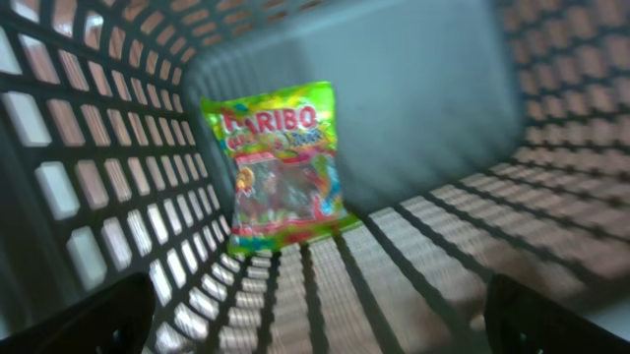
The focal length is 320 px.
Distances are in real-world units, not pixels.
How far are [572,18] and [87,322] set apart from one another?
0.39m

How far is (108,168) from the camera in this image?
21.1cm

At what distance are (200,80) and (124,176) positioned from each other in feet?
0.54

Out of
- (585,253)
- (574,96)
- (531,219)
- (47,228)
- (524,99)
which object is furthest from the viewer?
(524,99)

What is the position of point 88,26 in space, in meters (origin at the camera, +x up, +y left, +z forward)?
(0.109, 0.163, 0.225)

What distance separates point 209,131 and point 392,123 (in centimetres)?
20.3

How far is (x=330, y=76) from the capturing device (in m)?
0.35

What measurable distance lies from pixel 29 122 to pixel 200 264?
0.490 ft

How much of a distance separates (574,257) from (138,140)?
0.31m

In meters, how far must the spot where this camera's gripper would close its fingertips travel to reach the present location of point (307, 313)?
0.13

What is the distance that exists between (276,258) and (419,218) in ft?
0.46

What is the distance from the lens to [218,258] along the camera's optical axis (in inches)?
11.39

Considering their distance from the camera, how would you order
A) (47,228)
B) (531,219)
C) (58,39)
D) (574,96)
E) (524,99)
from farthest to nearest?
(524,99) > (574,96) > (531,219) > (58,39) > (47,228)

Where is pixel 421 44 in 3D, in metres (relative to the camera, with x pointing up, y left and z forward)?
(0.151, -0.118, 0.358)

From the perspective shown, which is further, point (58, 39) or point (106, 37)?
point (106, 37)

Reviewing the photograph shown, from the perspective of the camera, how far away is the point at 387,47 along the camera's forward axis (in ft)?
1.17

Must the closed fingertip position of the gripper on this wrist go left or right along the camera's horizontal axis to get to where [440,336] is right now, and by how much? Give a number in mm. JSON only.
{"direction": "right", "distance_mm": 65}

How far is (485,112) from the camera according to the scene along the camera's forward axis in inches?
14.35

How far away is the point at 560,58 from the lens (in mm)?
301

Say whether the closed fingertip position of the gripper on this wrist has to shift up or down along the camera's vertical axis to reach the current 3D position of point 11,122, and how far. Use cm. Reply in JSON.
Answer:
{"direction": "up", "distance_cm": 6.2}

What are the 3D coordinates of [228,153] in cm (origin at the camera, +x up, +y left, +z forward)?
(2.6, 9.1, 33.3)

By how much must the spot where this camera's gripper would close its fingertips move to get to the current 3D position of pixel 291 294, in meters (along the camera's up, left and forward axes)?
(-0.054, 0.018, 0.147)

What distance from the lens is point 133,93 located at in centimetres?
26.6

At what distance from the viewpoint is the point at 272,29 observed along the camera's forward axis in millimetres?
345

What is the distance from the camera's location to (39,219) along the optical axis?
0.520 ft

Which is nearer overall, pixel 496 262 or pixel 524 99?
pixel 496 262

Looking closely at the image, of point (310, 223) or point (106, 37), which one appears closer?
point (106, 37)
